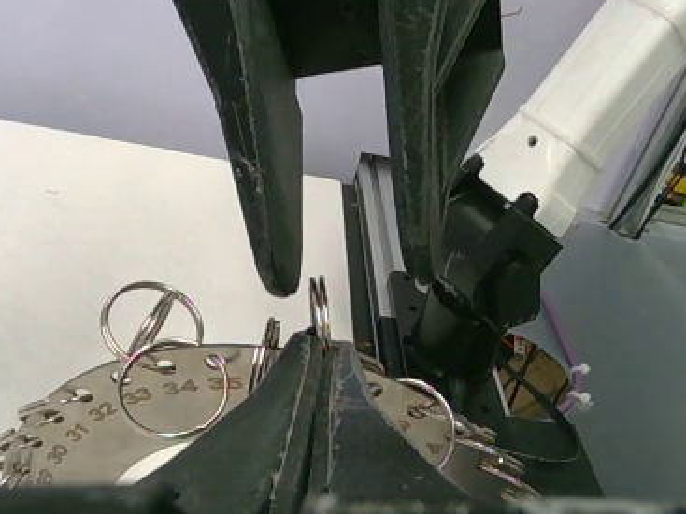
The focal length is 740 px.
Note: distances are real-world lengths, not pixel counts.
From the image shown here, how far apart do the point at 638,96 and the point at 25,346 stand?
0.407m

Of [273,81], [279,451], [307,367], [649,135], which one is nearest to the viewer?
[279,451]

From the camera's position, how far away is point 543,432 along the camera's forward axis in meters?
0.508

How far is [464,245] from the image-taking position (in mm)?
453

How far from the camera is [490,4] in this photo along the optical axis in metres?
0.184

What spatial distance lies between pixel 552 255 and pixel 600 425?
161 mm

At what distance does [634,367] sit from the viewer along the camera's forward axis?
23.74 inches

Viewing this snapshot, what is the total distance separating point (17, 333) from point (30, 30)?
1.140 ft

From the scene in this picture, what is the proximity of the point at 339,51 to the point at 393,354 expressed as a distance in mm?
368

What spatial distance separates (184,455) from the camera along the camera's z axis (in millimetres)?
88

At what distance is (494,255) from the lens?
0.438 m

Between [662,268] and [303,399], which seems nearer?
[303,399]

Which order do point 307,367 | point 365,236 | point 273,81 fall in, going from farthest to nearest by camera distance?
point 365,236, point 273,81, point 307,367

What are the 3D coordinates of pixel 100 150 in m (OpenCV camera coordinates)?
(-0.225, -0.099, 0.683)

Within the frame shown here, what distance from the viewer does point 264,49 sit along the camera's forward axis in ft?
0.538

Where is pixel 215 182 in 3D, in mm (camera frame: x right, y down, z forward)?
(-118, -69, 685)

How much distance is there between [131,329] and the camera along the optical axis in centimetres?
50.1

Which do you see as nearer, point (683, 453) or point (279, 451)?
point (279, 451)

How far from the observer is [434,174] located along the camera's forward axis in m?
0.147

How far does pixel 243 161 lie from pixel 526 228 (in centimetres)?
31.0

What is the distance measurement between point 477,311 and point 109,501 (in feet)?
1.460

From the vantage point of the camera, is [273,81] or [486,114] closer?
[273,81]

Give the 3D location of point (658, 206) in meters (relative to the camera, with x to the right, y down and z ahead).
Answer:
(0.336, -0.054, 0.778)
